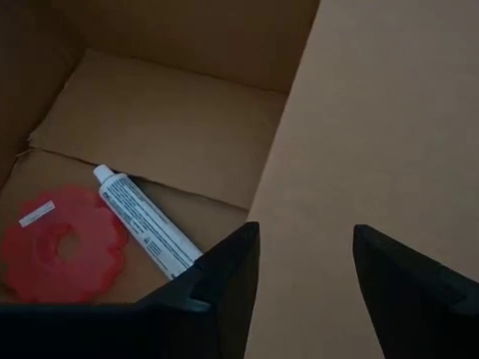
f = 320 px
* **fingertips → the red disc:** 315 mm
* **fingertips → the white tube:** 252 mm
